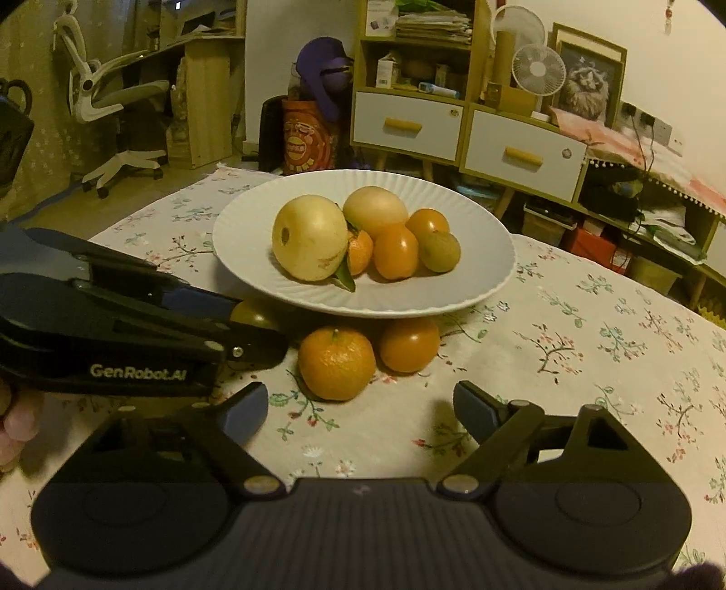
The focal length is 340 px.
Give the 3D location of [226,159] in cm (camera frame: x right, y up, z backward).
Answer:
(-74.2, 82.9, -164.4)

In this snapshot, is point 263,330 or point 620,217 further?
point 620,217

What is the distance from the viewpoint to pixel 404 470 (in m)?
0.136

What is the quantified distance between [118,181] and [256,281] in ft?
6.358

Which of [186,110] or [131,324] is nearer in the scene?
[131,324]

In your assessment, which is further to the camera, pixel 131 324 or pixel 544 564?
pixel 131 324

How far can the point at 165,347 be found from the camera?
0.090 metres

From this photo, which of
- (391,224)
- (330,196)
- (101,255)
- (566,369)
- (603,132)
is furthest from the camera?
(603,132)

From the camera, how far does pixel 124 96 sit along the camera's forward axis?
1.073m

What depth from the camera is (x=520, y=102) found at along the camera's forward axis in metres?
0.798

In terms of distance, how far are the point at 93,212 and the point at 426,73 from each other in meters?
1.522

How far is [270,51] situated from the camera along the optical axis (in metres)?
1.249

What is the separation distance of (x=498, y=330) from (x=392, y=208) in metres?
0.114

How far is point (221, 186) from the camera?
1.235 feet

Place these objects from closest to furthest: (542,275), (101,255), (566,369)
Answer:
(101,255) → (566,369) → (542,275)

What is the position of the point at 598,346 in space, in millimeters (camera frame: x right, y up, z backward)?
(172, -28, -198)

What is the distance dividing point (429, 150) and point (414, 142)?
0.055 meters

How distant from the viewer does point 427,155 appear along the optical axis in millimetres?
1010

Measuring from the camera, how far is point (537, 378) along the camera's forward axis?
0.175 m

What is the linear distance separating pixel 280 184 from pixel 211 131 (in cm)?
165.3

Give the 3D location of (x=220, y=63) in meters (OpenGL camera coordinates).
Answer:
(-0.731, 1.282, -1.314)

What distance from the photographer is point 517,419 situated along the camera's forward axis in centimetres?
8.3
